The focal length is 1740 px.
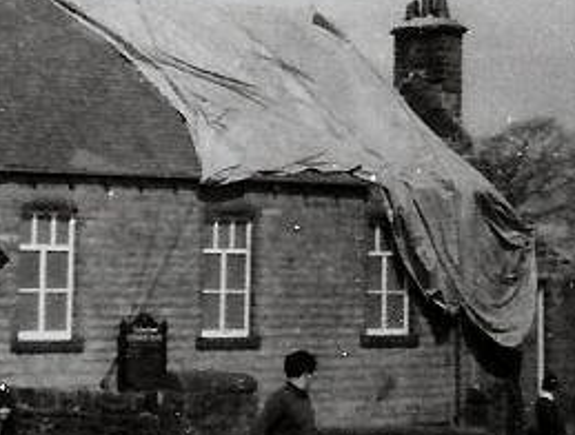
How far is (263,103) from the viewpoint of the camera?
103 ft

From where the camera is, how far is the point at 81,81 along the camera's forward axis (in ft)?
97.8

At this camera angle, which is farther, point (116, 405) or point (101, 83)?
point (101, 83)

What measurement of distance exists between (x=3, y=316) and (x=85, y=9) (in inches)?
311

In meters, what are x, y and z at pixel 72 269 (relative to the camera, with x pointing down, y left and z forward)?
(0.82, 3.40, 27.35)

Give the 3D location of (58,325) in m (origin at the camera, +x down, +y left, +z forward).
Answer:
(1.71, 3.62, 27.38)

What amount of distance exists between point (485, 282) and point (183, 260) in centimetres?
703

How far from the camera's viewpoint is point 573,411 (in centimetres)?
3314

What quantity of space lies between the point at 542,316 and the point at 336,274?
5.56m

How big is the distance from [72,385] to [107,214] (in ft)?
9.17

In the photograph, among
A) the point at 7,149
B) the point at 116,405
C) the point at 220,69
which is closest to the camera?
the point at 116,405

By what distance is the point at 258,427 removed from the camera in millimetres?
13352

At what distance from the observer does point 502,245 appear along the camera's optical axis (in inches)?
1327

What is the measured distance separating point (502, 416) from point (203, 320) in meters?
6.24

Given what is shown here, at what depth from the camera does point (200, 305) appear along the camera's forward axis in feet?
95.8

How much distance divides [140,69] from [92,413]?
1368cm

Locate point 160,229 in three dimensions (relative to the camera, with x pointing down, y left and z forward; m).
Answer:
(0.20, 2.08, 28.55)

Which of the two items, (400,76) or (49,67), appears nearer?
(49,67)

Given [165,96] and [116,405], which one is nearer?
[116,405]

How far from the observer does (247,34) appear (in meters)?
33.8

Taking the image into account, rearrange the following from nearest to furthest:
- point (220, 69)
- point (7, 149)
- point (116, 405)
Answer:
point (116, 405)
point (7, 149)
point (220, 69)

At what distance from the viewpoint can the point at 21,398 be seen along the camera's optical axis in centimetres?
1852

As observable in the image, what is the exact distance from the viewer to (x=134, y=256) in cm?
2813
